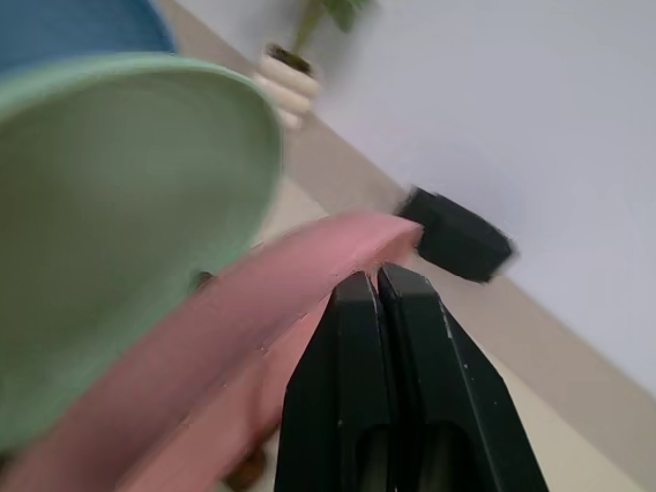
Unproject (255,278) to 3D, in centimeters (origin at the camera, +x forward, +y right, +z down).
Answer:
(9.6, -1.5, 0.7)

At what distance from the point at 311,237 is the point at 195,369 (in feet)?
0.128

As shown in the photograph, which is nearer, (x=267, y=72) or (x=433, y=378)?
(x=433, y=378)

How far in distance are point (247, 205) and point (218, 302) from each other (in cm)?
12.6

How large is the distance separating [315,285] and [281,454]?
0.131 feet

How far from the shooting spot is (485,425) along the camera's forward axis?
0.192ft

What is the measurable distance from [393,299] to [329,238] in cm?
3.1

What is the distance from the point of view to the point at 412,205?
56.3 cm

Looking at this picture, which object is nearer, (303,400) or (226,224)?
(303,400)

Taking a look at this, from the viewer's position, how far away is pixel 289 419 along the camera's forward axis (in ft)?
0.201

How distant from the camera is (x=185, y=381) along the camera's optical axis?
82mm

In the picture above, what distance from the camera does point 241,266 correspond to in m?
0.099

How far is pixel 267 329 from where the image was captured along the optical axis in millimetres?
86

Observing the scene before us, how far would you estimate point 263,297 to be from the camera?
0.303 feet

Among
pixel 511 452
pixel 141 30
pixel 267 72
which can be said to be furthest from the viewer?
pixel 267 72

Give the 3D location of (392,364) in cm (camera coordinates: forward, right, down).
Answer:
(7.2, 1.0, 1.9)

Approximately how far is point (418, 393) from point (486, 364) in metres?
0.013

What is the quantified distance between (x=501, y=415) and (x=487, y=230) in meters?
0.563

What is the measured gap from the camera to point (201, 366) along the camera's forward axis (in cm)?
8.3

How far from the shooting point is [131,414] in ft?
0.273

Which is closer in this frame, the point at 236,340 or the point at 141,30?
the point at 236,340

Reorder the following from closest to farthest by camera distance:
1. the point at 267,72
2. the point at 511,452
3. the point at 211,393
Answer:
1. the point at 511,452
2. the point at 211,393
3. the point at 267,72

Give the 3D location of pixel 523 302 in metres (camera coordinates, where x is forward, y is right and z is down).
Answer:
(0.635, 0.276, 0.079)
